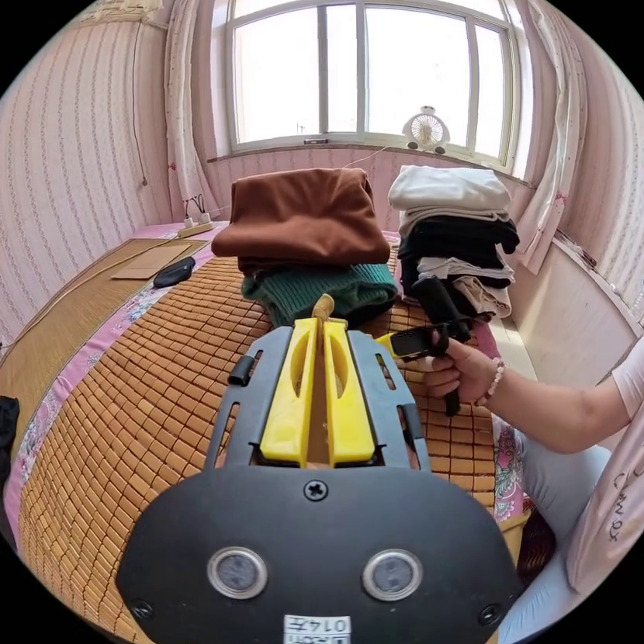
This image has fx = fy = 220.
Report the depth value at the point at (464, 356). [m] The range from the camera to the point at (464, 356) is 0.267 m.
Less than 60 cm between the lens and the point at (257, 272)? yes
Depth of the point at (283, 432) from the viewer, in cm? Measured from the camera, the point at (283, 432) is 6.6 cm away.
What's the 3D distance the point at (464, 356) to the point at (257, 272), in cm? The 3D distance between the point at (464, 356) and the point at (257, 272) comes to 40.0 cm.
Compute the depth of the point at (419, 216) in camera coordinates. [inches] The point at (419, 216) lies at roughly 18.6 in from the camera.
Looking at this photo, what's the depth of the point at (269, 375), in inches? From the lens, the point at (269, 375) is about 3.4 in away.
